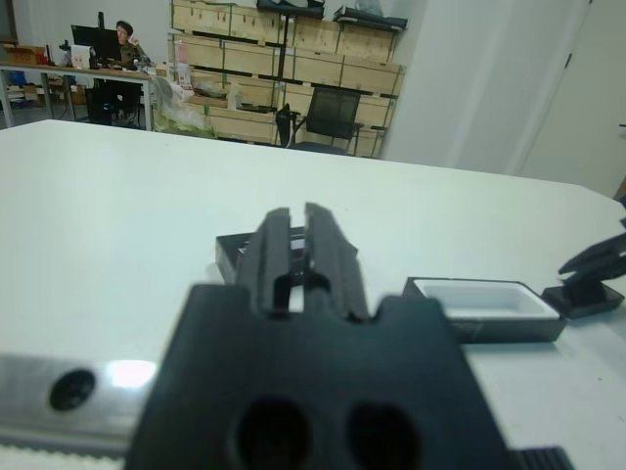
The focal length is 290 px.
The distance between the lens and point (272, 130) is 2.50 meters.
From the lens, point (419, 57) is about 2.27 meters away.
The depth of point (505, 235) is 0.39 meters.
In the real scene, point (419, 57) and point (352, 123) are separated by 0.73 meters, point to point.
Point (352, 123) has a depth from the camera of 2.32 meters.
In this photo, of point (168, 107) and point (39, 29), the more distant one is point (39, 29).
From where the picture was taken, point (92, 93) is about 2.92 meters away.
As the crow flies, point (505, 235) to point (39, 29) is 4.30 meters.
